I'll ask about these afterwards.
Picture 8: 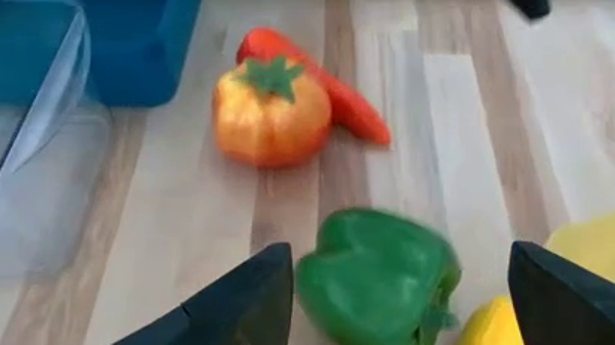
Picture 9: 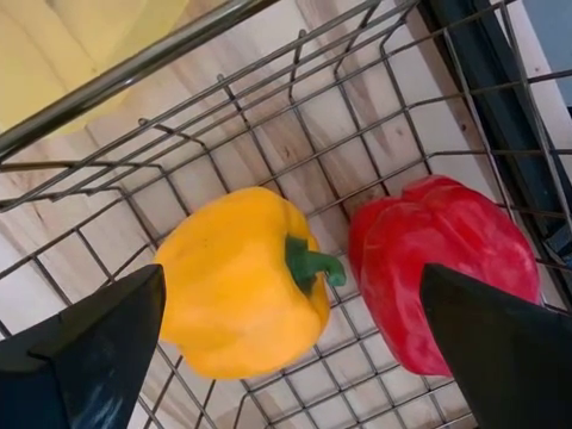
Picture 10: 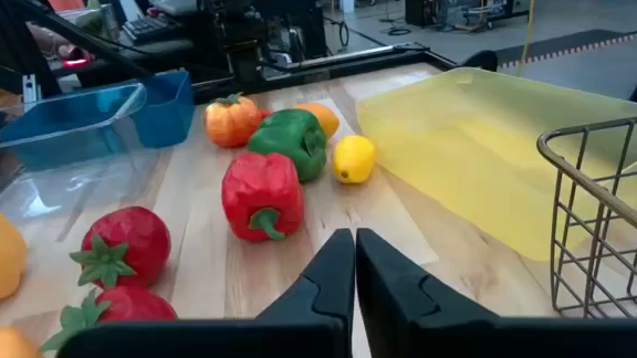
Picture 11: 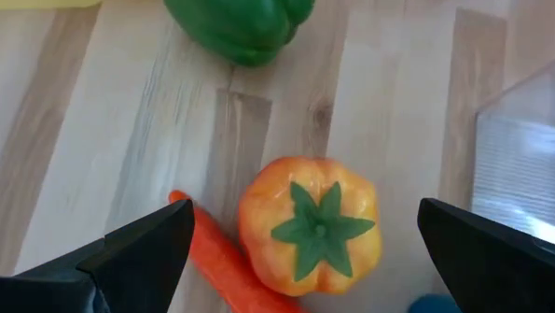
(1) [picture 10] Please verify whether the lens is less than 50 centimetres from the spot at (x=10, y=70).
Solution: no
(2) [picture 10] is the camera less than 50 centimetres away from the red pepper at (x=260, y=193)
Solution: yes
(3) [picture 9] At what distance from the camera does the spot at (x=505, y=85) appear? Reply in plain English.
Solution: The spot at (x=505, y=85) appears at a camera distance of 18.1 centimetres.
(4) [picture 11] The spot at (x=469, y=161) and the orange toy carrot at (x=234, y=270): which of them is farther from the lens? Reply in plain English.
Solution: From the camera's viewpoint, the farther of the spot at (x=469, y=161) and the orange toy carrot at (x=234, y=270) is the spot at (x=469, y=161).
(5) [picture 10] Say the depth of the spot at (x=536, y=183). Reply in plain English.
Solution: The z-distance from the camera to the spot at (x=536, y=183) is 35.6 centimetres.
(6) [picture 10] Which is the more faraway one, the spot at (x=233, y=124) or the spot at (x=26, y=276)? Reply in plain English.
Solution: Of the spot at (x=233, y=124) and the spot at (x=26, y=276), the more remote from the camera is the spot at (x=233, y=124).
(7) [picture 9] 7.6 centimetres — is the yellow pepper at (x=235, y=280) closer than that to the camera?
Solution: no
